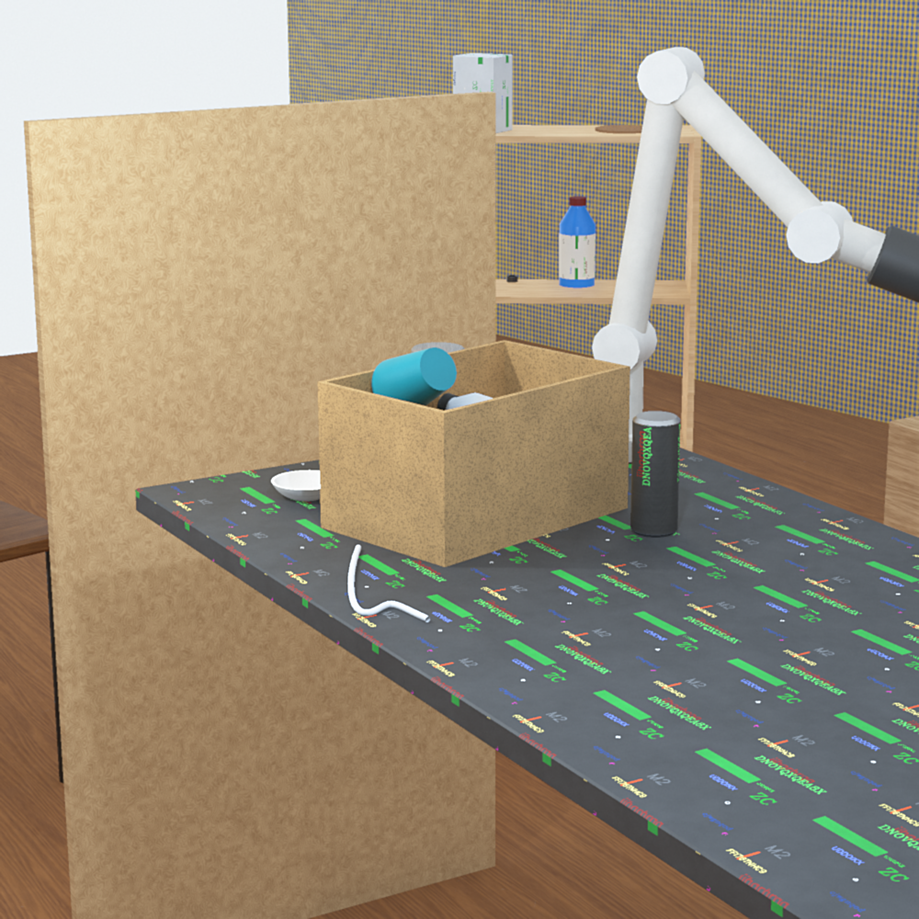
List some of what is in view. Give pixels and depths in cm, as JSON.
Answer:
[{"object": "can", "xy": [655, 473], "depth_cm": 225.5}]

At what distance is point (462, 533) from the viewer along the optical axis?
2193 mm

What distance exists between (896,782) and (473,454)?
26.78 inches

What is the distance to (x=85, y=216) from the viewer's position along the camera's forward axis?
2.658 m

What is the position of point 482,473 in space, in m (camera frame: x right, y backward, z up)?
(0.025, -2.198, -0.015)

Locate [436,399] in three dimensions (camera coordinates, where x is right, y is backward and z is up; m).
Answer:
(-0.028, -2.403, 0.071)

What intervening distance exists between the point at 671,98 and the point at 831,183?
3.610m

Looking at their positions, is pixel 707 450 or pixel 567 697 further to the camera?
pixel 707 450

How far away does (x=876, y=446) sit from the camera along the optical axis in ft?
18.648

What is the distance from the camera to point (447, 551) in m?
2.181

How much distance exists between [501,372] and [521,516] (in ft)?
0.906

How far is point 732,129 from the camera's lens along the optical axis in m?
2.395

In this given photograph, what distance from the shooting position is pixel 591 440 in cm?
231.7

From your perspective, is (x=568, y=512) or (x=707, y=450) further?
(x=707, y=450)

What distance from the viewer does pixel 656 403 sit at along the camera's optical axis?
6.156 meters

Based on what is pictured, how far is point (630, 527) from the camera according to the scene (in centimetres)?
229.6

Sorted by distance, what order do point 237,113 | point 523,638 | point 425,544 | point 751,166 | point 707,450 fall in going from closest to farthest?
point 523,638 < point 425,544 < point 751,166 < point 237,113 < point 707,450

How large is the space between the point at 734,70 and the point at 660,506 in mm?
4075
